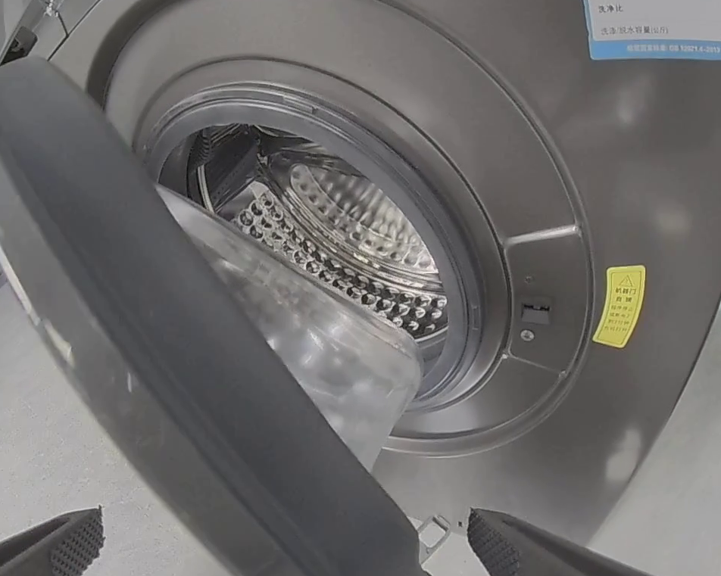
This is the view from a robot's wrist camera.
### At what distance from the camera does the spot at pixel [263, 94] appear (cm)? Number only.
20.7

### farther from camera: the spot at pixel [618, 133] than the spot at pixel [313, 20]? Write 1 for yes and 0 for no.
0

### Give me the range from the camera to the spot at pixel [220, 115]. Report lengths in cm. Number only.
22.5

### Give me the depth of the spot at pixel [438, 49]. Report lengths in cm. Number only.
15.5

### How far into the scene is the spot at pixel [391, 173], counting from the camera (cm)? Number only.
21.0

